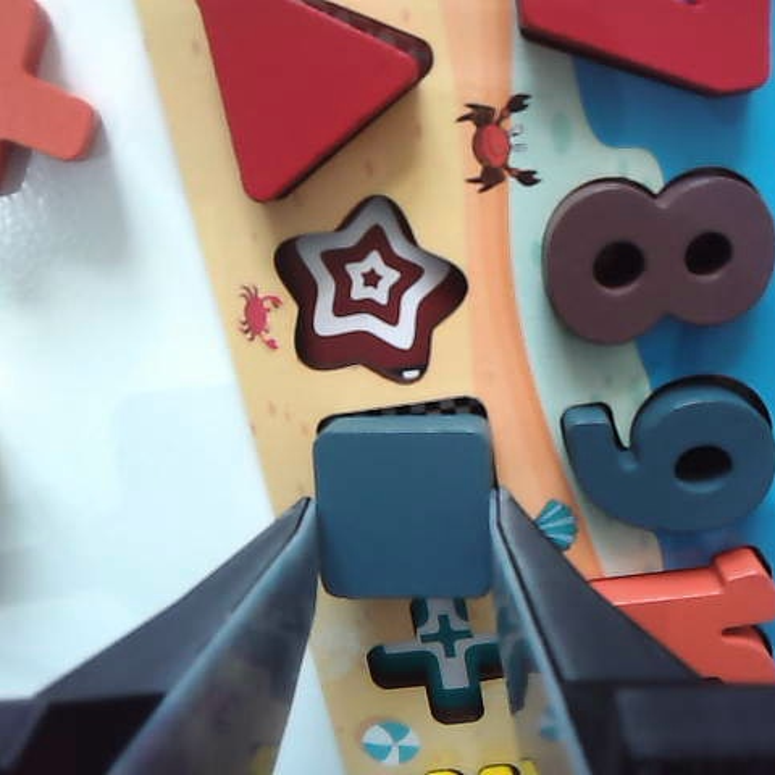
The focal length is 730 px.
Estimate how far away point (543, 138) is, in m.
0.130
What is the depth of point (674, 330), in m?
0.141
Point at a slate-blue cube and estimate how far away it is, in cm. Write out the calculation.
Position in the image: (402, 480)
Endpoints: (317, 506), (490, 506)
Size in pixels = 490 - 317 = 173 px
Real size ≈ 3.0 cm
Depth = focal length * real size / size in pixels = 730 * 3.0 / 173 = 12.7 cm
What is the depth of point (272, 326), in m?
0.144
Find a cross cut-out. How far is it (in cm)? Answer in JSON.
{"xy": [446, 661], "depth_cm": 17.6}
